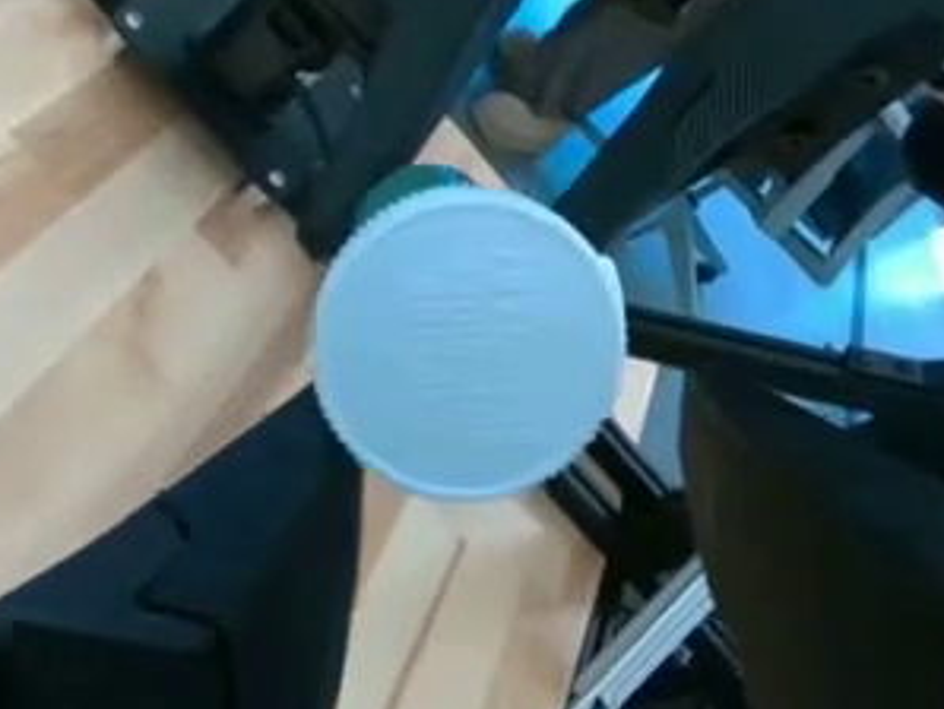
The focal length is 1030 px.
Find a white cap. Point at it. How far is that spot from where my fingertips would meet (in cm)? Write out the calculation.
Where the fingertips would meet: at (523, 417), depth ≈ 11.0 cm
White cap: at (470, 343), depth ≈ 8.4 cm
Forward = object depth - fingertip depth = 8.4 - 11.0 = -2.6 cm
Right of the fingertips ≈ -0.7 cm
Down from the fingertips ≈ -1.0 cm
Total distance = sqrt(forward^2 + right^2 + down^2) = sqrt((-2.6)^2 + (-0.7)^2 + (-1.0)^2) = 2.9 cm
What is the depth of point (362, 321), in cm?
8.4
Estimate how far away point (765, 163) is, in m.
0.17
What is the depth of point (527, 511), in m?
0.59
